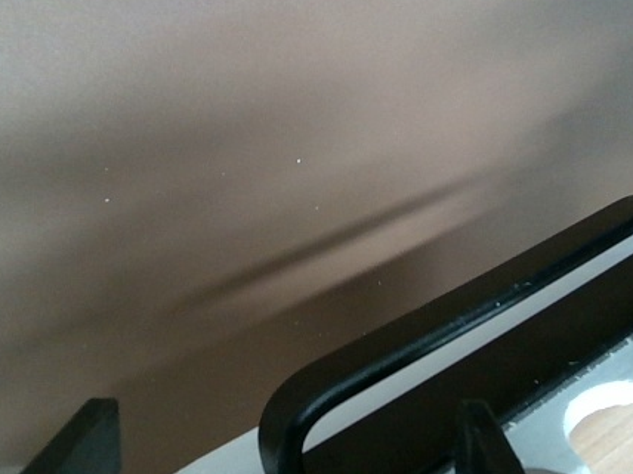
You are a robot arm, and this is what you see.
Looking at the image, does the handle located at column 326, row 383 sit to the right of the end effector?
yes
